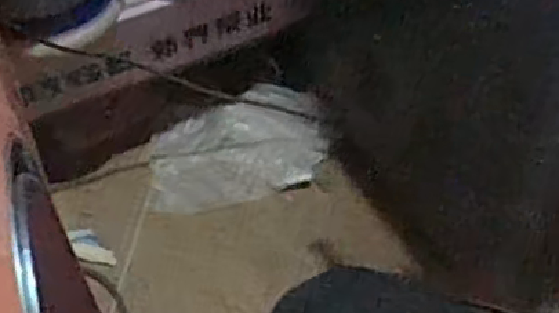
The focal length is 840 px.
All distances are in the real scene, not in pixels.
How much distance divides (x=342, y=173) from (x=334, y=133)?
65mm

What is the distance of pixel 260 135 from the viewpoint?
4.398 feet

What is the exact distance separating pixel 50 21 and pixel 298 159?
0.440m

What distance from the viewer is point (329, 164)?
133.5 centimetres

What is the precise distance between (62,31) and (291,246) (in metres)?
0.462

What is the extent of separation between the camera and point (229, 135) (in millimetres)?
1347

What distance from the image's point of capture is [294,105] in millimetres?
1334

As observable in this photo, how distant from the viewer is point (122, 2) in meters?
1.132

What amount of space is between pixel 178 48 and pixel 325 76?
24.1cm

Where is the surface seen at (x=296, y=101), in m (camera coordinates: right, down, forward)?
(0.026, -0.088, 1.333)

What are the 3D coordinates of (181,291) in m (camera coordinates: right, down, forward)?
(-0.140, 0.192, 1.187)

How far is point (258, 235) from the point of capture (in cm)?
127.2

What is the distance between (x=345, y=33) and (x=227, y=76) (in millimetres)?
194

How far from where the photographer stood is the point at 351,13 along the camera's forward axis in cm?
127.6

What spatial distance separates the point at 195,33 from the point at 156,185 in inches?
9.67

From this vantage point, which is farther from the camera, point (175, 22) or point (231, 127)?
point (231, 127)

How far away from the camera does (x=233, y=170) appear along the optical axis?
4.329 ft

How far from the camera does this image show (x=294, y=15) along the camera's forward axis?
125.9 cm

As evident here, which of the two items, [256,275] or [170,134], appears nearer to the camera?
[256,275]

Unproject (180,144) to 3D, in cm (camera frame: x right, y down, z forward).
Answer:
(-16.2, -2.0, 135.2)

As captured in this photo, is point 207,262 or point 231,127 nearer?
point 207,262
